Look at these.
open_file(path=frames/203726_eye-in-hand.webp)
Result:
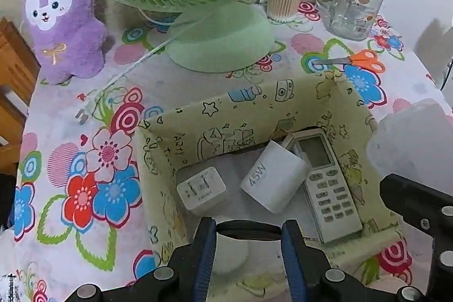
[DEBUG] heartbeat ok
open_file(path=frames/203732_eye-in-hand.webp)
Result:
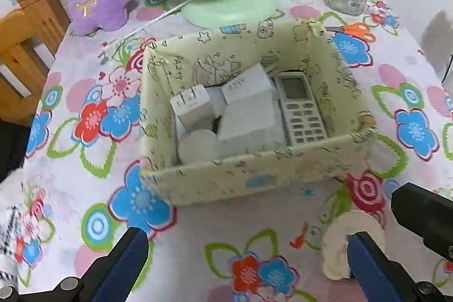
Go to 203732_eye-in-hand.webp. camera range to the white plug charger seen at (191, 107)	259 millimeters
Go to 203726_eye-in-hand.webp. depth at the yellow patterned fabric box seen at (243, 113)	223 millimeters
